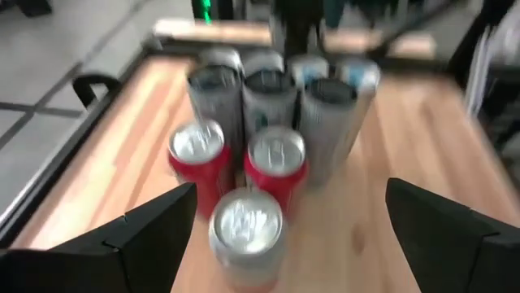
The distance separating the red can at [199, 154] from the fingertips is 0.157m.
To center the silver can at [248, 228] on the tool axis, the gripper moves 0.021m left and 0.074m down.
The remaining forward travel before the fingers are even with the silver can at [248, 228] is 0.076m.
